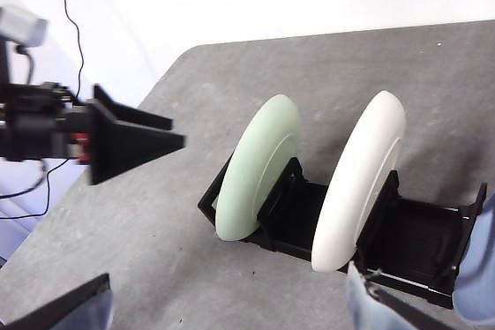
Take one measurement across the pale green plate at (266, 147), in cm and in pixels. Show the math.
True span ≈ 18.0 cm
Opposite edges: (220, 237), (291, 101)
Span in the image = √((291 − 220)² + (237 − 101)²) = 153 px
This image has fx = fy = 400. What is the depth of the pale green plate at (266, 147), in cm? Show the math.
Depth = focal length × true span ÷ span in the image = 400 × 18.0 ÷ 153 = 47.1 cm
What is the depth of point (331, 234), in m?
0.353
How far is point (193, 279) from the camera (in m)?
0.587
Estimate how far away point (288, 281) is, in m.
0.515
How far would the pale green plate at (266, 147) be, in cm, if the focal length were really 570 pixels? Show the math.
Depth = focal length × true span ÷ span in the image = 570 × 18.0 ÷ 153 = 67.1 cm
